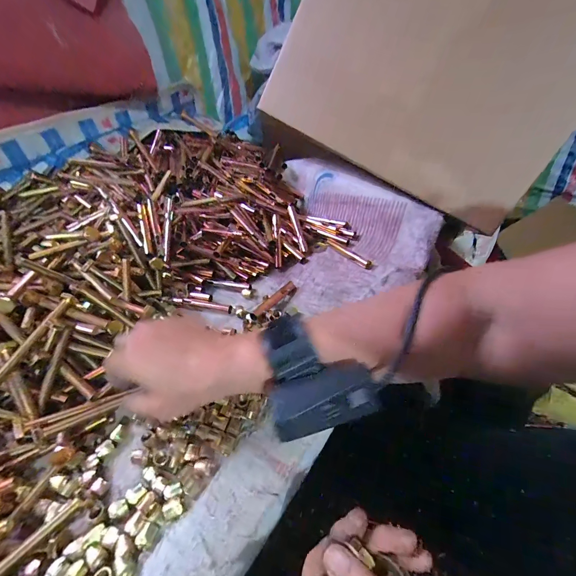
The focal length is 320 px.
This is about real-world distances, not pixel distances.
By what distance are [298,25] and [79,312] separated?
0.405 metres

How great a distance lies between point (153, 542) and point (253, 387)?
12.2 cm

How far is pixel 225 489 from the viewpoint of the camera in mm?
240

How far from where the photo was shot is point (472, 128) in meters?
0.343

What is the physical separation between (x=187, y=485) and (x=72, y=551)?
80mm

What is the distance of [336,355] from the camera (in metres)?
0.237

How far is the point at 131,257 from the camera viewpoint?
16.24 inches

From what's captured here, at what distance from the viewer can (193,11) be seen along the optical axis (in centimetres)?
65.4

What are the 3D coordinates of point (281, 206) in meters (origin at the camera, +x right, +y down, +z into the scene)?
(-0.011, -0.131, 0.511)

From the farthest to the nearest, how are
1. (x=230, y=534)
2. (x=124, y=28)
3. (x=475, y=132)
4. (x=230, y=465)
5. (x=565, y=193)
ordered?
(x=565, y=193) > (x=124, y=28) > (x=475, y=132) > (x=230, y=465) > (x=230, y=534)

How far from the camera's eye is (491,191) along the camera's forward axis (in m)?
0.437

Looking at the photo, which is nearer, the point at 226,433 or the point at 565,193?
the point at 226,433

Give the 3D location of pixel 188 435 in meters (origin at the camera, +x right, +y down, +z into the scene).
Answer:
(-0.088, 0.130, 0.279)

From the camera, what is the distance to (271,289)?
1.435 ft

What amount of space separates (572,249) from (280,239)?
1.119 feet

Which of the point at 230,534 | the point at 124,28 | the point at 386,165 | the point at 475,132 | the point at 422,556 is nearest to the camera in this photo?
the point at 422,556

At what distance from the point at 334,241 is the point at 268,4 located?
721 millimetres

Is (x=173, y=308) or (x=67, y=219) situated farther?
(x=67, y=219)

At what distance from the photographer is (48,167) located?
1.779ft

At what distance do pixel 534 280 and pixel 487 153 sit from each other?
0.237 m

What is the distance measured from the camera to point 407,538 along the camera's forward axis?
0.192 meters

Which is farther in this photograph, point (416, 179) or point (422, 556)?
point (416, 179)

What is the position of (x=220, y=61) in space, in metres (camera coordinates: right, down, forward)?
(-0.152, -0.514, 0.719)
